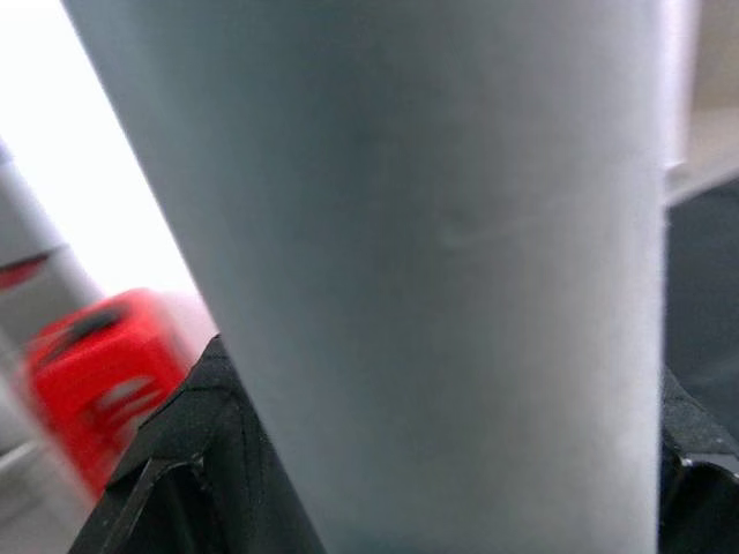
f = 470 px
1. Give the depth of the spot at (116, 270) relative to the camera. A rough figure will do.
86 cm.
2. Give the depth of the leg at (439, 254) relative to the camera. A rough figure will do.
5 cm.
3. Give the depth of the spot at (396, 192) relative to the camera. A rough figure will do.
4 cm.
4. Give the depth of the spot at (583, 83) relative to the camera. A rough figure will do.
4 cm.
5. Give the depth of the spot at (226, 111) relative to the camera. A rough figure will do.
4 cm.
